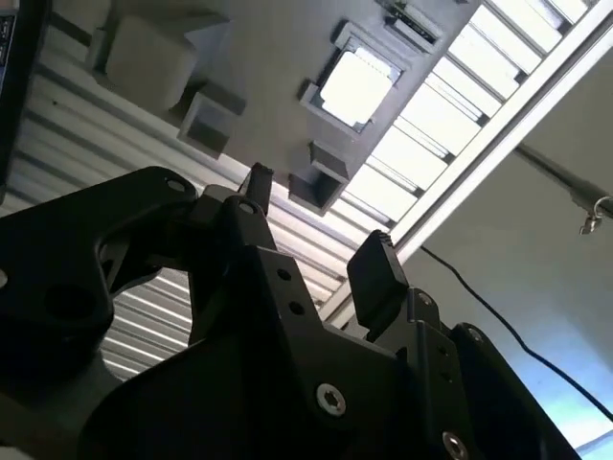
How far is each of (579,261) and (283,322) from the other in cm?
172.3

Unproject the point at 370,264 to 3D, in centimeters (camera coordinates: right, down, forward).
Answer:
(2.4, 1.4, 14.4)

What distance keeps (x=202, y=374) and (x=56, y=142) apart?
1.075 feet

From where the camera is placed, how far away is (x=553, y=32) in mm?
278

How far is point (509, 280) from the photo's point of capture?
1.482 metres

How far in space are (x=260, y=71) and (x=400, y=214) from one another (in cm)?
17.8

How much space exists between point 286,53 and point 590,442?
282.1 cm

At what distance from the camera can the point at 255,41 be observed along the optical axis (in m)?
0.272

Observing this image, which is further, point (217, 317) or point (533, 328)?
point (533, 328)

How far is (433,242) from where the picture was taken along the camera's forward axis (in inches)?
54.33

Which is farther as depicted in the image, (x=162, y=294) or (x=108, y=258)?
(x=162, y=294)

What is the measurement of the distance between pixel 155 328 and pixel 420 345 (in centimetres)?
40.5

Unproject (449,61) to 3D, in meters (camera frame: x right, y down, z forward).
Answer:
(0.110, -0.128, 0.287)

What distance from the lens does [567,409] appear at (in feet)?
6.458

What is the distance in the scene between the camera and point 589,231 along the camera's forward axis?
0.468 metres

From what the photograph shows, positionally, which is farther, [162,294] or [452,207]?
[162,294]

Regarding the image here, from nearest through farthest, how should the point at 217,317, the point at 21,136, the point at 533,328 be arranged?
the point at 217,317, the point at 21,136, the point at 533,328

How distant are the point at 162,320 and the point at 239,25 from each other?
1.033 ft

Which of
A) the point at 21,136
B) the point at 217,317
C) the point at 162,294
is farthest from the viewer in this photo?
the point at 162,294

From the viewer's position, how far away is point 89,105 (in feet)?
0.983

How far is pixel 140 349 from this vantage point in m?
0.449

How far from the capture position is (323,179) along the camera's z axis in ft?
1.067

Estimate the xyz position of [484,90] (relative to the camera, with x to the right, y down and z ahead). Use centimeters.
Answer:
(14.2, -11.0, 29.9)
